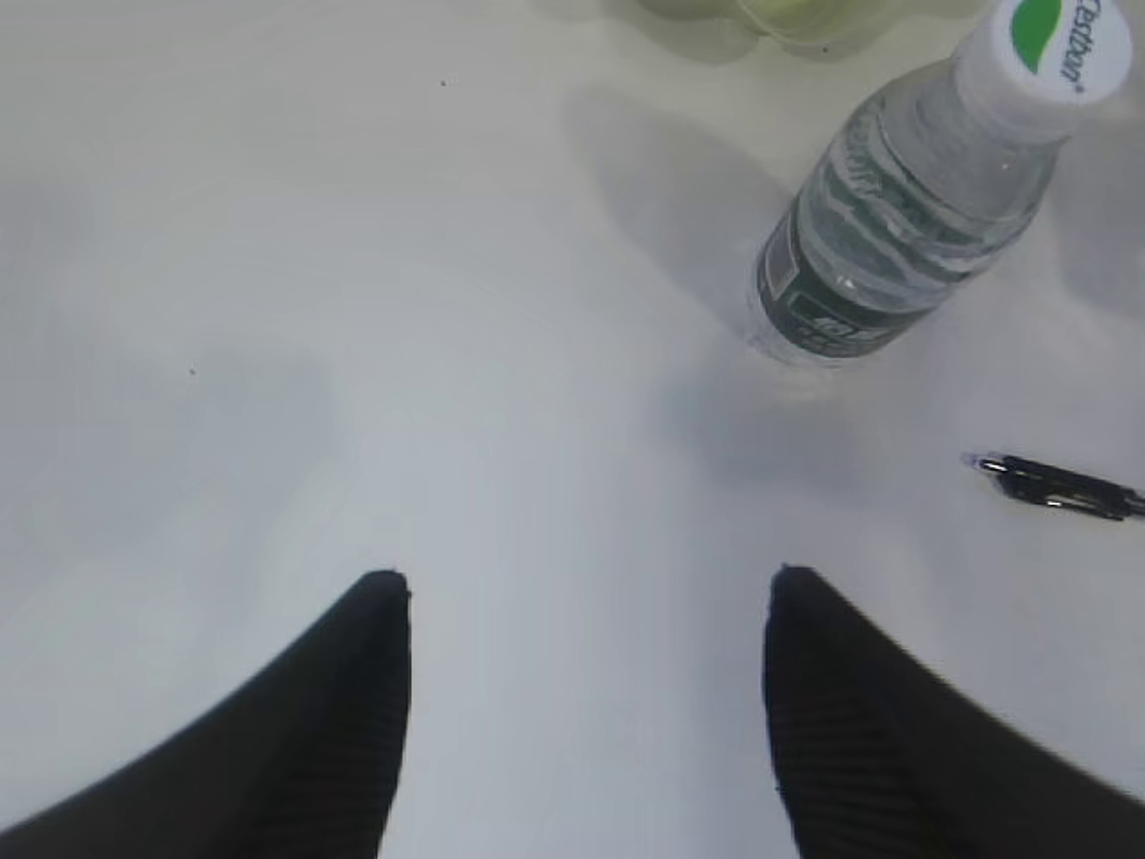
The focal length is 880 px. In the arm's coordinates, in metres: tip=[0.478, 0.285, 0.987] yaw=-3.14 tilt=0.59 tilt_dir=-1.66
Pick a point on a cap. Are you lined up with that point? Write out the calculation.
Cap: pixel (1040, 61)
Where the gripper would land: (546, 608)
Gap right in the picture ≈ 0.098 m
Gap up in the picture ≈ 0.116 m
Picture right, in the arm's axes = (cos(yaw), sin(yaw)) = (cos(-3.14), sin(-3.14)) = (-1.000, -0.002)
Picture up, in the arm's axes = (-sin(yaw), cos(yaw)) = (0.002, -1.000)
Move = gap right * picture right + gap up * picture up = 0.098 * (-1.000, -0.002) + 0.116 * (0.002, -1.000) = (-0.098, -0.116) m
Target = tip + move = (0.478, 0.285) + (-0.098, -0.116) = (0.380, 0.169) m
Length of the move = sqrt((-0.098)^2 + (-0.116)^2) = 0.152 m
Lined up (within 0.02 m)? 0.152 >= 0.02, so no
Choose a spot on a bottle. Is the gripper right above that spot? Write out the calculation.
Bottle: pixel (932, 179)
Where the gripper would land: (546, 608)
Gap right in the picture ≈ 0.093 m
Gap up in the picture ≈ 0.109 m
Picture right, in the arm's axes = (cos(yaw), sin(yaw)) = (cos(-3.14), sin(-3.14)) = (-1.000, -0.002)
Picture up, in the arm's axes = (-sin(yaw), cos(yaw)) = (0.002, -1.000)
Move = gap right * picture right + gap up * picture up = 0.093 * (-1.000, -0.002) + 0.109 * (0.002, -1.000) = (-0.093, -0.109) m
Target = tip + move = (0.478, 0.285) + (-0.093, -0.109) = (0.385, 0.176) m
Length of the move = sqrt((-0.093)^2 + (-0.109)^2) = 0.143 m
Lined up (within 0.02 m)? 0.143 >= 0.02, so no
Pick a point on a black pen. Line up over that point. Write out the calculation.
Black pen: pixel (1040, 484)
Where the gripper would land: (546, 608)
Gap right in the picture ≈ 0.190 m
Gap up in the picture ≈ 0.049 m
Picture right, in the arm's axes = (cos(yaw), sin(yaw)) = (cos(-3.14), sin(-3.14)) = (-1.000, -0.002)
Picture up, in the arm's axes = (-sin(yaw), cos(yaw)) = (0.002, -1.000)
Move = gap right * picture right + gap up * picture up = 0.190 * (-1.000, -0.002) + 0.049 * (0.002, -1.000) = (-0.190, -0.049) m
Target = tip + move = (0.478, 0.285) + (-0.190, -0.049) = (0.288, 0.236) m
Length of the move = sqrt((-0.190)^2 + (-0.049)^2) = 0.196 m
Lined up to begin with (within 0.02 m)? 0.196 >= 0.02, so no
